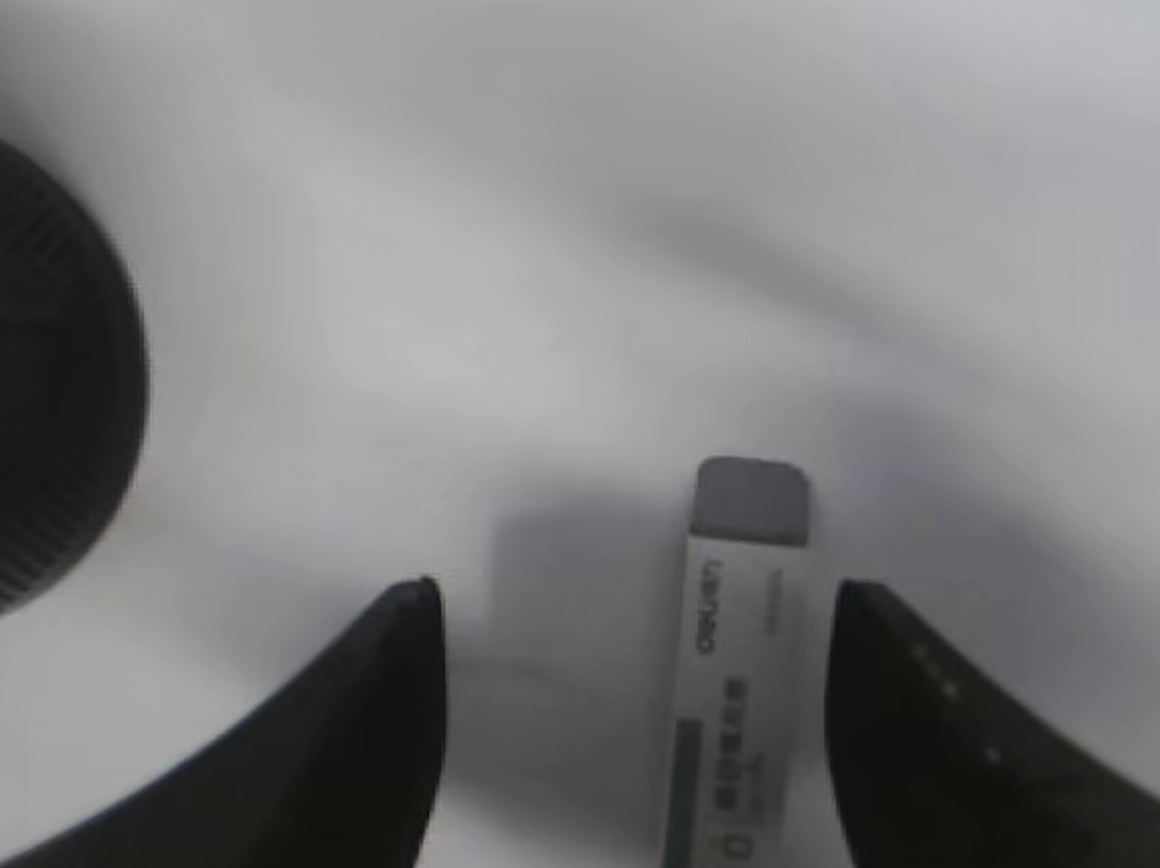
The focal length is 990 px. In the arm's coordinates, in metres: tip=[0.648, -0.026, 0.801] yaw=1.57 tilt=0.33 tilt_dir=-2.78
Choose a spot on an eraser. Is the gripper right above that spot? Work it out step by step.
Eraser: pixel (743, 686)
Going straight down, the gripper lands at: (644, 606)
Offset right in the image: about 0.014 m
Offset up in the image: about -0.008 m
Image right, in the arm's axes = (cos(yaw), sin(yaw)) = (cos(1.57), sin(1.57)) = (0.001, 1.000)
Image up, in the arm's axes = (-sin(yaw), cos(yaw)) = (-1.000, 0.001)
Move = offset right * image right + offset up * image up = 0.014 * (0.001, 1.000) + (-0.008) * (-1.000, 0.001) = (0.008, 0.014) m
Target = tip + move = (0.648, -0.026) + (0.008, 0.014) = (0.656, -0.012) m
Distance to move = sqrt(0.008^2 + 0.014^2) = 0.016 m
Lined up (within 0.02 m)? 0.016 < 0.02, so yes
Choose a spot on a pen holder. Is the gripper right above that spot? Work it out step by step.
Pen holder: pixel (33, 373)
Going straight down, the gripper lands at: (644, 606)
Offset right in the image: about -0.074 m
Offset up in the image: about 0.032 m
Image right, in the arm's axes = (cos(yaw), sin(yaw)) = (cos(1.57), sin(1.57)) = (0.001, 1.000)
Image up, in the arm's axes = (-sin(yaw), cos(yaw)) = (-1.000, 0.001)
Move = offset right * image right + offset up * image up = -0.074 * (0.001, 1.000) + 0.032 * (-1.000, 0.001) = (-0.032, -0.074) m
Target = tip + move = (0.648, -0.026) + (-0.032, -0.074) = (0.616, -0.100) m
Distance to move = sqrt((-0.032)^2 + (-0.074)^2) = 0.081 m
Lined up (within 0.02 m)? 0.081 >= 0.02, so no
